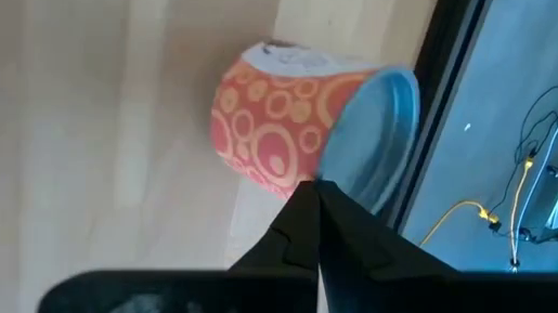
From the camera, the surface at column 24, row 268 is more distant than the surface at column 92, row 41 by 2.2 cm.
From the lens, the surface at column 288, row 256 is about 6.2 cm away.
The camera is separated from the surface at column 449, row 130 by 172.0 cm.
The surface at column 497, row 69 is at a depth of 170.7 cm.
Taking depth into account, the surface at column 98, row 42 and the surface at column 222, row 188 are 8.5 cm apart.
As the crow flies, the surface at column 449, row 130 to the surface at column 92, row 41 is 184.0 cm.
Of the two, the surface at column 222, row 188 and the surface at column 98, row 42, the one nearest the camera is the surface at column 98, row 42.
